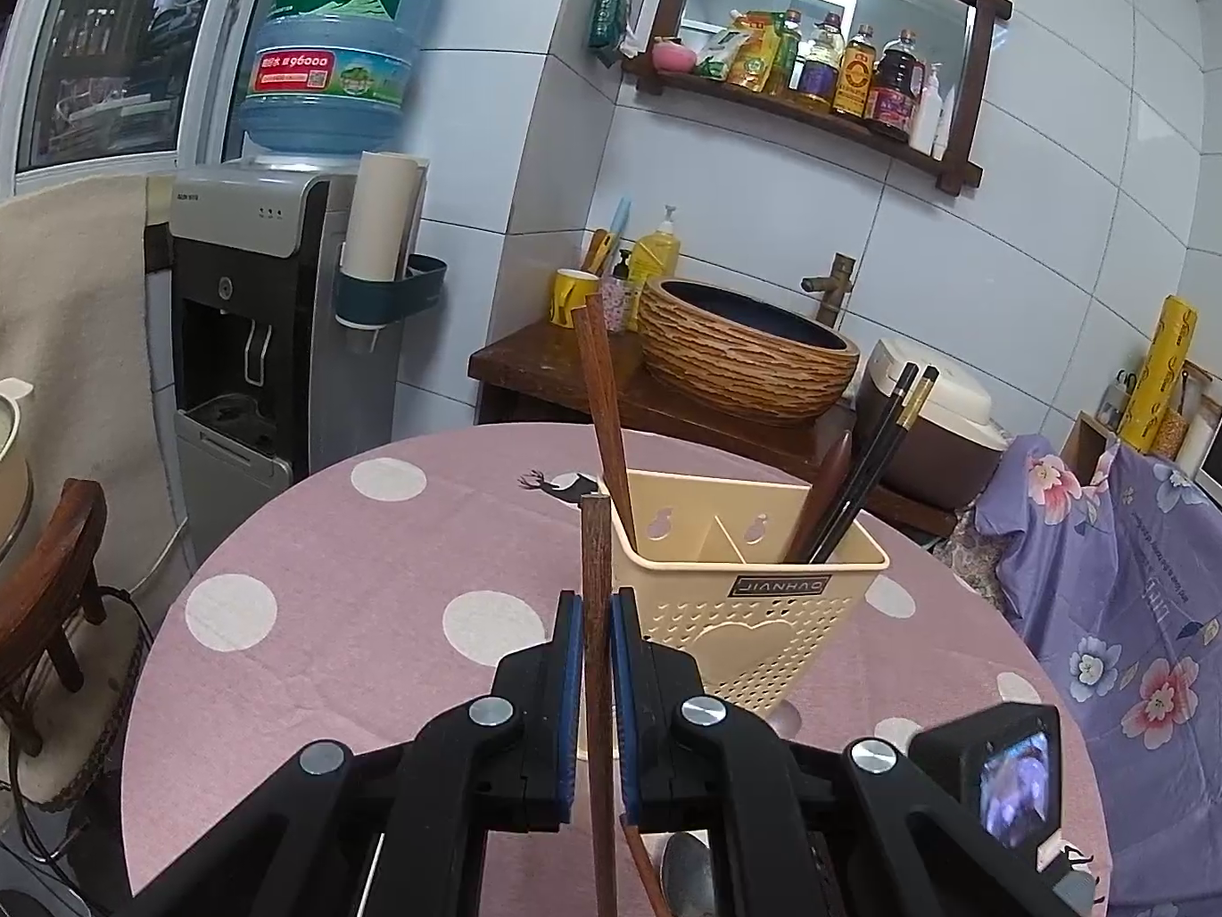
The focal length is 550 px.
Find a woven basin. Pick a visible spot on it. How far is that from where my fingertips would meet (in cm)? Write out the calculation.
Where the fingertips would meet: pixel (595, 609), depth: about 13.1 cm
Woven basin: pixel (748, 351), depth: about 73.0 cm
Ahead = object depth - fingertip depth = 73.0 - 13.1 = 59.9 cm
Right of the fingertips: about 21.1 cm
Down from the fingertips: about -19.6 cm
Total distance = sqrt(ahead^2 + right^2 + down^2) = sqrt(59.9^2 + 21.1^2 + (-19.6)^2) = 66.5 cm
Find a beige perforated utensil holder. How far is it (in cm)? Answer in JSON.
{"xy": [766, 627], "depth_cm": 24.4}
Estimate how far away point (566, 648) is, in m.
0.096
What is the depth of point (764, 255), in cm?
105.5
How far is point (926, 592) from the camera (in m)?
0.508
